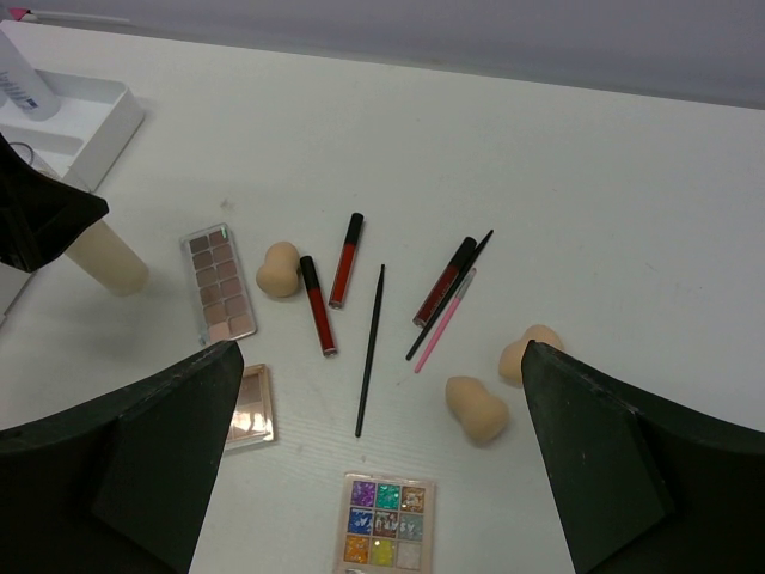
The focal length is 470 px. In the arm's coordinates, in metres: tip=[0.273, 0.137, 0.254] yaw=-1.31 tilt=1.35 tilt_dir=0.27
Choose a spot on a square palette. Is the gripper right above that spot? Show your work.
Square palette: at (249, 407)
Going straight down, the gripper lands at: (401, 465)
Gap right in the picture ≈ -0.126 m
Gap up in the picture ≈ 0.047 m
Picture right, in the arm's axes = (cos(yaw), sin(yaw)) = (cos(-1.31), sin(-1.31)) = (0.258, -0.966)
Picture up, in the arm's axes = (-sin(yaw), cos(yaw)) = (0.966, 0.258)
Move = gap right × picture right + gap up × picture up = -0.126 × (0.258, -0.966) + 0.047 × (0.966, 0.258) = (0.013, 0.134) m
Target = tip + move = (0.273, 0.137) + (0.013, 0.134) = (0.286, 0.271) m
Distance to move = √(0.013² + 0.134²) = 0.135 m
Lined up (within 0.02 m)? 0.135 ≥ 0.02, so no
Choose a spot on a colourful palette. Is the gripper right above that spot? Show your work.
Colourful palette: at (384, 524)
Going straight down, the gripper lands at: (401, 465)
Gap right in the picture ≈ -0.014 m
Gap up in the picture ≈ -0.042 m
Picture right, in the arm's axes = (cos(yaw), sin(yaw)) = (cos(-1.31), sin(-1.31)) = (0.258, -0.966)
Picture up, in the arm's axes = (-sin(yaw), cos(yaw)) = (0.966, 0.258)
Move = gap right × picture right + gap up × picture up = -0.014 × (0.258, -0.966) + (-0.042) × (0.966, 0.258) = (-0.044, 0.003) m
Target = tip + move = (0.273, 0.137) + (-0.044, 0.003) = (0.229, 0.140) m
Distance to move = √((-0.044)² + 0.003²) = 0.044 m
Lined up (within 0.02 m)? 0.044 ≥ 0.02, so no
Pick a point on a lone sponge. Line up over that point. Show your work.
Lone sponge: at (279, 269)
Going straight down, the gripper lands at: (401, 465)
Gap right in the picture ≈ -0.106 m
Gap up in the picture ≈ 0.165 m
Picture right, in the arm's axes = (cos(yaw), sin(yaw)) = (cos(-1.31), sin(-1.31)) = (0.258, -0.966)
Picture up, in the arm's axes = (-sin(yaw), cos(yaw)) = (0.966, 0.258)
Move = gap right × picture right + gap up × picture up = -0.106 × (0.258, -0.966) + 0.165 × (0.966, 0.258) = (0.132, 0.145) m
Target = tip + move = (0.273, 0.137) + (0.132, 0.145) = (0.405, 0.282) m
Distance to move = √(0.132² + 0.145²) = 0.196 m
Lined up before the move (within 0.02 m)? 0.196 ≥ 0.02, so no
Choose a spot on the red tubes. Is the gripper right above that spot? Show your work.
Red tubes: at (346, 258)
Going straight down, the gripper lands at: (401, 465)
Gap right in the picture ≈ -0.048 m
Gap up in the picture ≈ 0.188 m
Picture right, in the arm's axes = (cos(yaw), sin(yaw)) = (cos(-1.31), sin(-1.31)) = (0.258, -0.966)
Picture up, in the arm's axes = (-sin(yaw), cos(yaw)) = (0.966, 0.258)
Move = gap right × picture right + gap up × picture up = -0.048 × (0.258, -0.966) + 0.188 × (0.966, 0.258) = (0.169, 0.095) m
Target = tip + move = (0.273, 0.137) + (0.169, 0.095) = (0.442, 0.232) m
Distance to move = √(0.169² + 0.095²) = 0.194 m
Lined up (within 0.02 m)? 0.194 ≥ 0.02, so no
